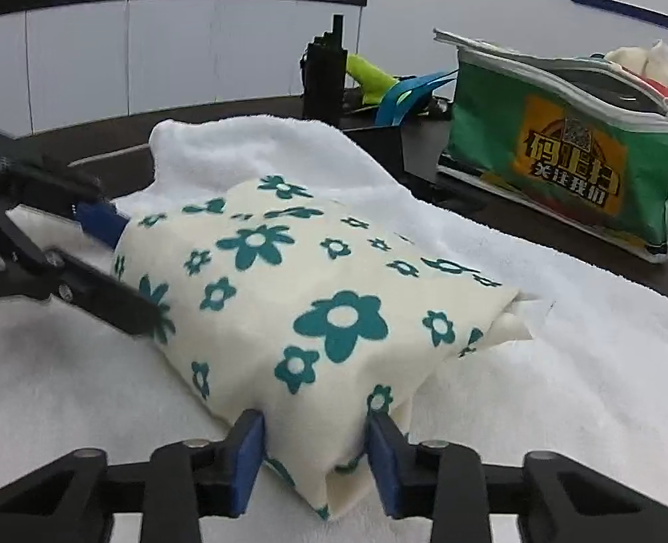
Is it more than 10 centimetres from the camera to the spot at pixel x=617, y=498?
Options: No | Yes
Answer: No
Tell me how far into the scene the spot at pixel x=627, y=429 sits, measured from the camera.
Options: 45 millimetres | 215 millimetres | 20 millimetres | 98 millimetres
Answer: 215 millimetres
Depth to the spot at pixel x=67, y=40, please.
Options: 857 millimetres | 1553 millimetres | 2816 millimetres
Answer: 1553 millimetres
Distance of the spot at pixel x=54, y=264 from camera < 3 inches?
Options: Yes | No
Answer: No
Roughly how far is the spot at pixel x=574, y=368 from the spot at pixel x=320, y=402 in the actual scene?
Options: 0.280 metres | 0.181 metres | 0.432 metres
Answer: 0.181 metres
